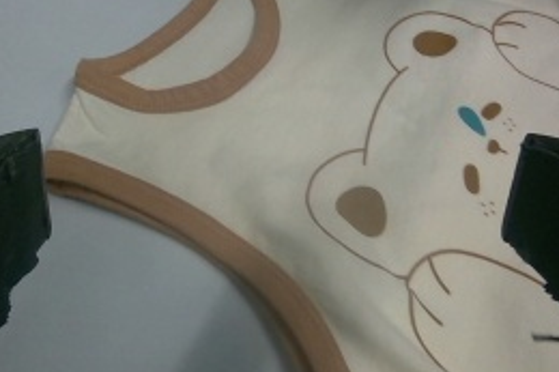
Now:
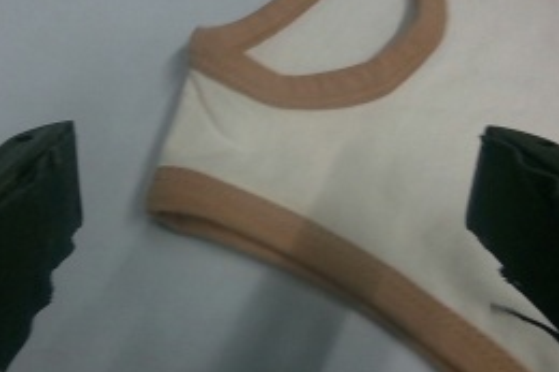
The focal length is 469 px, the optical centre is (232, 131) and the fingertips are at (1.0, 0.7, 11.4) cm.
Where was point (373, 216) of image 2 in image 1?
[200, 182]
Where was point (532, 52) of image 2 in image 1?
[341, 67]
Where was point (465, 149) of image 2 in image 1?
[276, 136]
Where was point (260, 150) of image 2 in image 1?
[123, 140]
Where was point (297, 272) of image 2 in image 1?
[141, 219]
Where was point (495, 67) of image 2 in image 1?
[310, 79]
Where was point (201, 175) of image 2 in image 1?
[78, 156]
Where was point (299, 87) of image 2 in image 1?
[157, 97]
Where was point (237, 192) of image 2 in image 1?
[100, 166]
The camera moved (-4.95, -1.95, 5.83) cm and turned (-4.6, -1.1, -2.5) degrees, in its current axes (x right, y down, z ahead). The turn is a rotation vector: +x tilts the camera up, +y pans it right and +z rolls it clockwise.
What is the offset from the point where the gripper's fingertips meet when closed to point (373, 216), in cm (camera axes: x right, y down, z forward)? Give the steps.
Same point in image 1: (200, 182)
Lens distortion: small
Corrected for the turn = (200, 182) rotated by (4.6, 1.1, 2.5) degrees = (208, 143)
Shift in x = 208 - 373 = -165 px
Pixels from centre = 208 - 232 = -24 px
Depth = (focal length * move right - pixels from centre * move ahead) / shift = (469 * (-4.95) - (-24) * 5.83) / (-165) = (-2321.55 - (-139.92)) / (-165) = -2181.63 / (-165) = 13.2 cm
Right of the camera = (x - centre x) * depth / focal length = (373 - 232) * 13.2 / 469 = 4.0 cm
Down from the camera = (y - centre y) * depth / focal length = (216 - 131) * 13.2 / 469 = 2.4 cm
Offset = (right, down, depth) - fingertips = (4.0, 2.4, 13.2) - (1.0, 0.7, 11.4) = (3.0, 1.7, 1.8) cm
If I closed now, would that point be between the fingertips? no
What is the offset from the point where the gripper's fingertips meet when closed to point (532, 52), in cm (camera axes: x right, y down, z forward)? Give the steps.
Same point in image 1: (341, 67)
Lens distortion: small
Corrected for the turn = (341, 67) rotated by (4.6, 1.1, 2.5) degrees = (356, 33)
Shift in x = 356 - 532 = -176 px
Pixels from centre = 356 - 232 = 124 px
Depth = (focal length * move right - pixels from centre * move ahead) / shift = (469 * (-4.95) - 124 * 5.83) / (-176) = (-2321.55 - 722.92) / (-176) = -3044.47 / (-176) = 17.3 cm
Right of the camera ≈ 11.2 cm
Down from the camera ≈ -3.0 cm
Offset = (right, down, depth) - fingertips = (11.2, -3.0, 17.3) - (1.0, 0.7, 11.4) = (10.2, -3.7, 5.9) cm
If I closed now, would that point be between the fingertips? no
